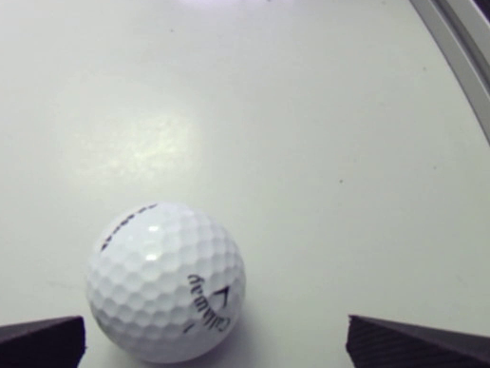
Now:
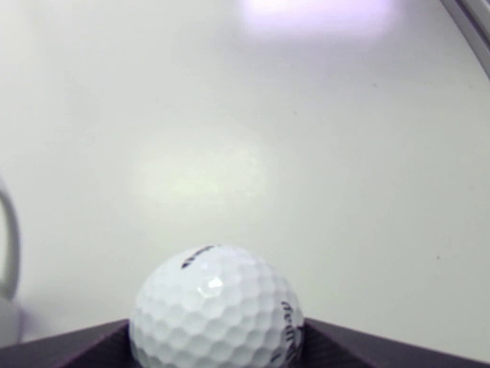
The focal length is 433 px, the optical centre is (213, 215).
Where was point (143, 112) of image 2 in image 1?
[10, 43]
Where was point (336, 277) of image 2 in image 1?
[209, 204]
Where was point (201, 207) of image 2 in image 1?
[56, 134]
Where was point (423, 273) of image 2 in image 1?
[321, 198]
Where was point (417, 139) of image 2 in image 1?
[316, 51]
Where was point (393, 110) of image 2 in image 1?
[289, 23]
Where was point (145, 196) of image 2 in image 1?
out of view
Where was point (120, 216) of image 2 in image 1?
out of view
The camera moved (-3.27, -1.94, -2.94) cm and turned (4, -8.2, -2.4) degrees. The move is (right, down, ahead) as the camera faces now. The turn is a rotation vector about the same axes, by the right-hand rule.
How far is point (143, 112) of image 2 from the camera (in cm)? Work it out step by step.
Same point in image 1: (10, 43)
Lens distortion: too large to triangulate
Depth by eye ≈ 24.2 cm
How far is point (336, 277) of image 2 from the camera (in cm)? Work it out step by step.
Same point in image 1: (209, 204)
Lens distortion: too large to triangulate
Depth by eye ≈ 17.9 cm
